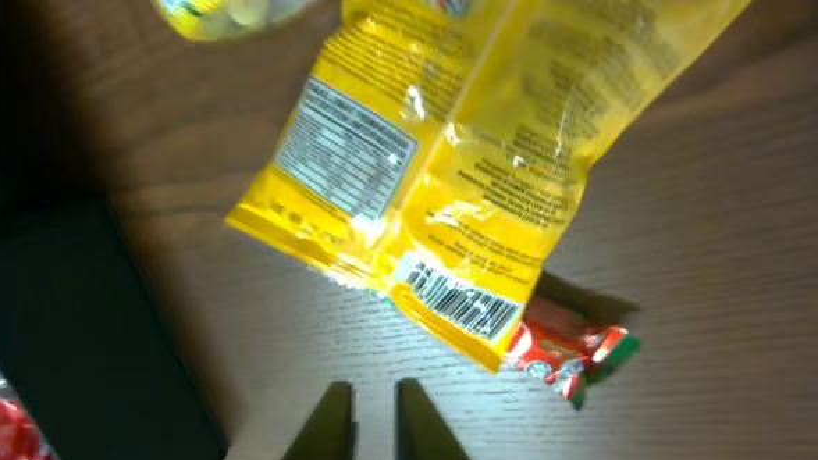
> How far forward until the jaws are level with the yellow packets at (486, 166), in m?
About 0.052 meters, forward only.
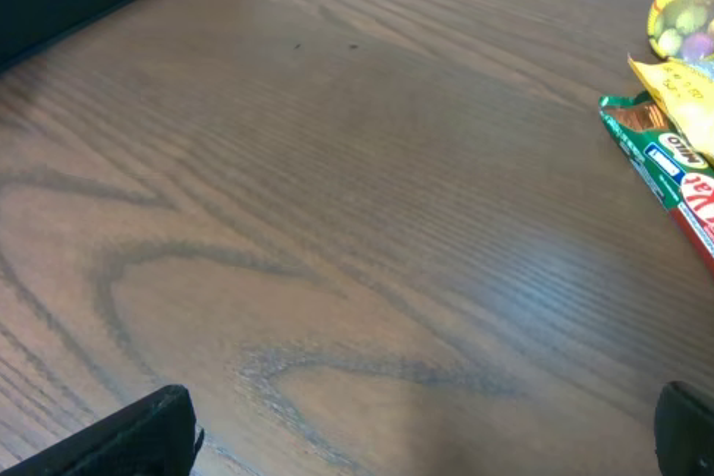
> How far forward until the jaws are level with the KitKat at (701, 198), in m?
About 0.144 meters, forward only.
